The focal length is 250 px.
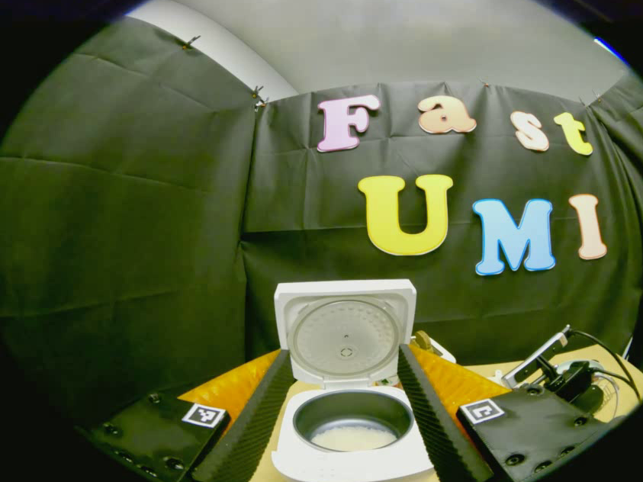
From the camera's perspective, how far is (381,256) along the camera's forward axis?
87.3 centimetres

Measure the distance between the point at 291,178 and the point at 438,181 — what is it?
0.608m

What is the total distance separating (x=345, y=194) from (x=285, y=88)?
2384 millimetres

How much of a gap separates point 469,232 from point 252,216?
34.96 inches

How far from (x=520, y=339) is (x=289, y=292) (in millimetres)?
939

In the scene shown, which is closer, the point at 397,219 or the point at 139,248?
the point at 139,248

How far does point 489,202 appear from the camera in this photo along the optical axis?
75.6 cm

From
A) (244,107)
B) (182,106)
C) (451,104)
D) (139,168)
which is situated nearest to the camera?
(139,168)

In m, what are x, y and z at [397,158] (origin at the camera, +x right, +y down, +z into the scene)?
(0.302, -0.380, 0.894)

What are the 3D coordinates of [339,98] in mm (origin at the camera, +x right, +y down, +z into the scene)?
(76, -809, 1025)

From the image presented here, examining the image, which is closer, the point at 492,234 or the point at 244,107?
the point at 492,234

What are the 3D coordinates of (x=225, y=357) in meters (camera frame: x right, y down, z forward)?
(-0.409, 0.542, 0.849)

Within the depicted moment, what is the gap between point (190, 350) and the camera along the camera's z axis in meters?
0.708

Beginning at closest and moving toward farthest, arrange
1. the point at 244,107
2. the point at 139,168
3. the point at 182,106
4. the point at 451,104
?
the point at 139,168 < the point at 182,106 < the point at 451,104 < the point at 244,107

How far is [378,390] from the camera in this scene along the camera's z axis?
39.8cm

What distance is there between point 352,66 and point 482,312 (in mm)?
2831

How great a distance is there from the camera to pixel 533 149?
0.680 metres

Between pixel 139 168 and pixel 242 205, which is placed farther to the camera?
pixel 242 205

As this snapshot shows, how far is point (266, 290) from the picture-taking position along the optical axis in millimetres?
979

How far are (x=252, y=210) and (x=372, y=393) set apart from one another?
92.0 centimetres

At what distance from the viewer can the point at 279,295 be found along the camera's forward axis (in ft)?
1.270

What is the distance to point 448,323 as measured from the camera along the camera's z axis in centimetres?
77.3

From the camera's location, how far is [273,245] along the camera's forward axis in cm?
99.1
